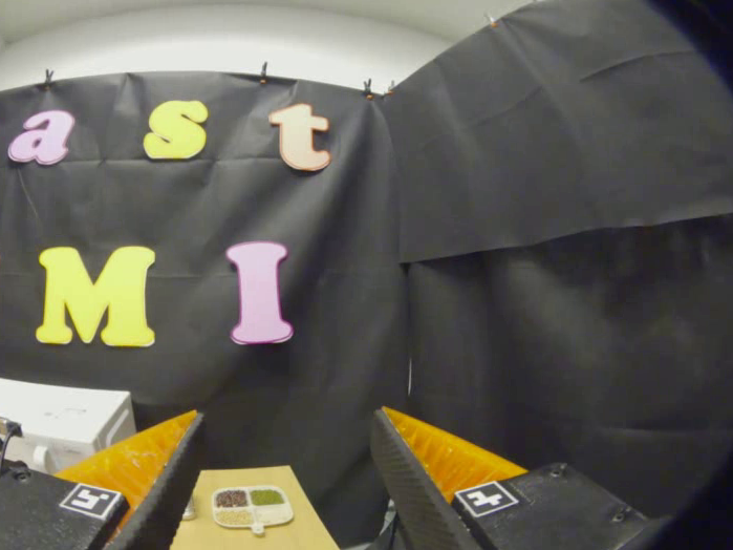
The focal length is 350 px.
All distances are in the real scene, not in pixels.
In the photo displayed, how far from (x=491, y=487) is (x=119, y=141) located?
1.133 m

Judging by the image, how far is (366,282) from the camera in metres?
1.047

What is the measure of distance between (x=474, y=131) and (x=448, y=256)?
394mm

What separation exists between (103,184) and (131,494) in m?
1.005

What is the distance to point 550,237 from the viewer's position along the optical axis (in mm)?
664

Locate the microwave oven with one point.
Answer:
[42,422]

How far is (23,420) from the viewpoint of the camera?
0.973 ft

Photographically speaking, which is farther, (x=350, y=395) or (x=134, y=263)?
(x=350, y=395)

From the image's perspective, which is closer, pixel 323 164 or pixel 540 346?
pixel 540 346

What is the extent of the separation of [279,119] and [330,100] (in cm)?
24.3

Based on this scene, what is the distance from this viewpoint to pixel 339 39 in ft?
4.013

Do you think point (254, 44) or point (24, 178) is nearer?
point (24, 178)

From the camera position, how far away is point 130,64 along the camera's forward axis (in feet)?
2.479

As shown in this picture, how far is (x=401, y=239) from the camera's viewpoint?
3.608 feet

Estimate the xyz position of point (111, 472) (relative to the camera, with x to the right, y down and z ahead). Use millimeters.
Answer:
(-76, 74, 68)

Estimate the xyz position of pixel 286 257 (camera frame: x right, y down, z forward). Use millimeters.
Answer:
(-223, -56, 938)

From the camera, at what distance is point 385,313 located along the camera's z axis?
1.054 m

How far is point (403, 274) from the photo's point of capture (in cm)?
109.1
